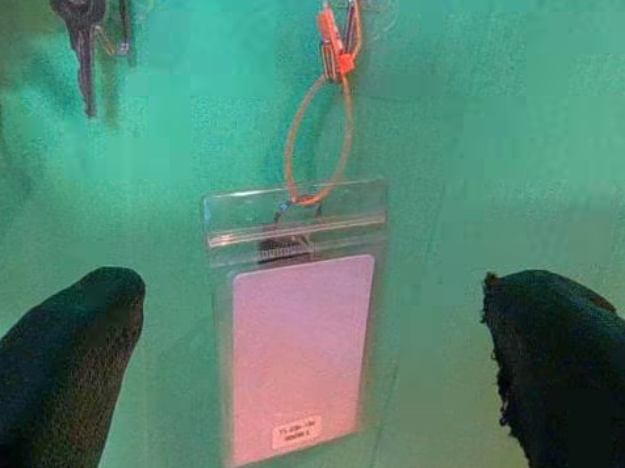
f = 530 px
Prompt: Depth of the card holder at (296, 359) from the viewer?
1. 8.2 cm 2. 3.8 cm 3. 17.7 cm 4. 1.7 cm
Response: 3.

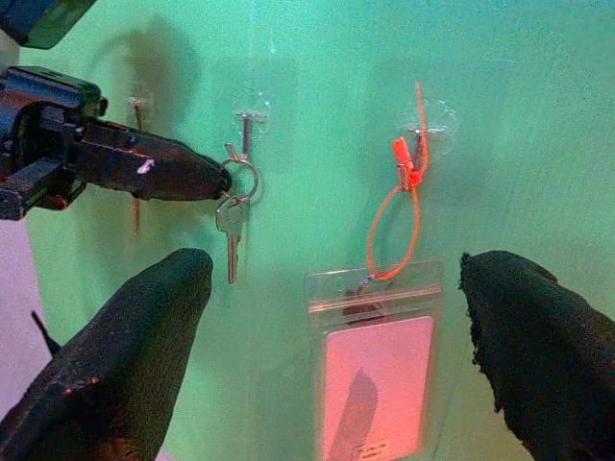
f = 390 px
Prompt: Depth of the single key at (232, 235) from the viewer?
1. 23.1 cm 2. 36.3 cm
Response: 1.

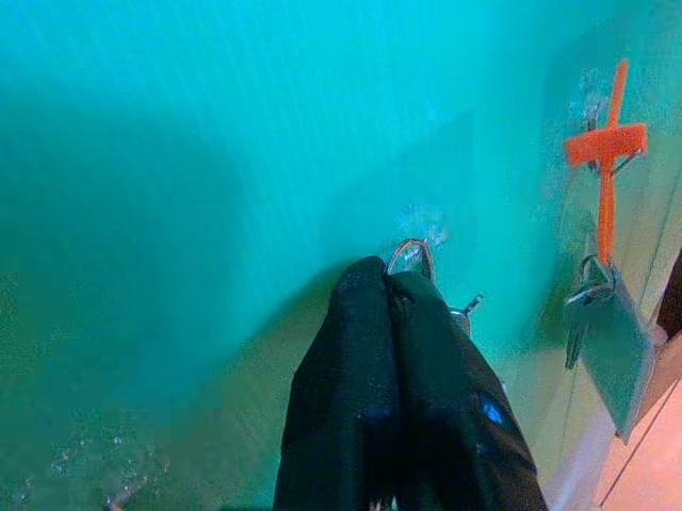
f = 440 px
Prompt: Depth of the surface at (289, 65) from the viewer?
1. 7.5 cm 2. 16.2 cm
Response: 1.

